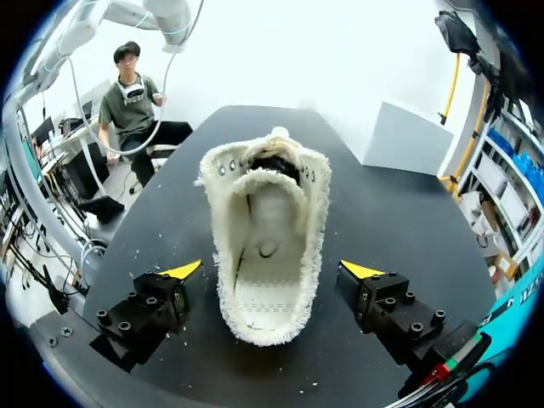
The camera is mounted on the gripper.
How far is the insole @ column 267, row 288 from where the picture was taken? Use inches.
It's about 5.7in away.
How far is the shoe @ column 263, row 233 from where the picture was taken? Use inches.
It's about 7.6in away.
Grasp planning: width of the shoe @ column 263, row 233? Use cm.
The shoe @ column 263, row 233: about 7.8cm.
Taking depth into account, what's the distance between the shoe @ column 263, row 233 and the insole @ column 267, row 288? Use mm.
I'd say 64mm.
